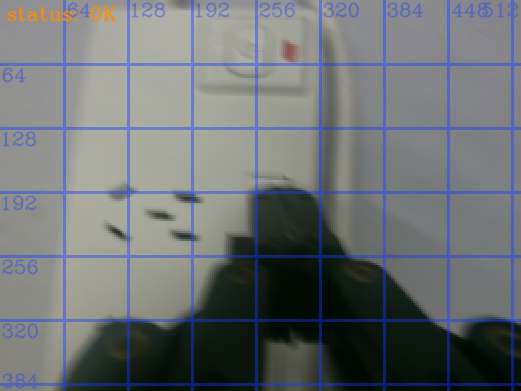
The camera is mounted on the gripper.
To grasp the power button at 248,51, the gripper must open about 14 mm.
